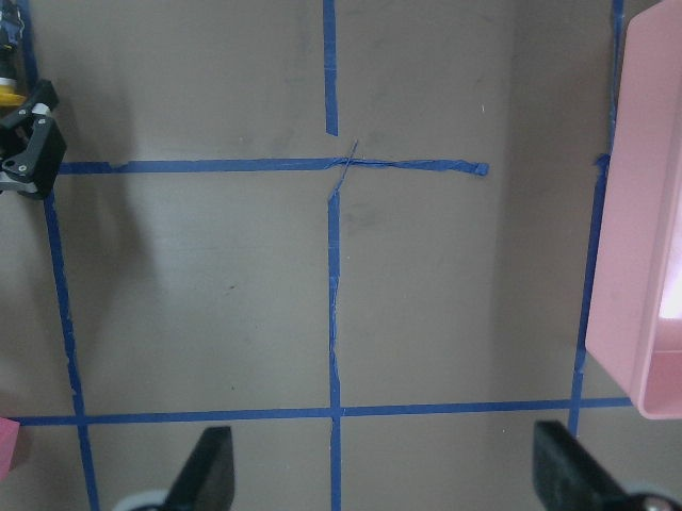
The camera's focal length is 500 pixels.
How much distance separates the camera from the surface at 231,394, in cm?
Roughly 46.8 centimeters
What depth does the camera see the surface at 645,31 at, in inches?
Roughly 14.9 inches
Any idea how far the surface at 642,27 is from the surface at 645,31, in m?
Roughly 0.006 meters
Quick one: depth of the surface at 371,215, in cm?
Roughly 43.4 centimeters
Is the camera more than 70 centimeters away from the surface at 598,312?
No
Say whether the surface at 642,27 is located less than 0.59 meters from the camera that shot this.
Yes
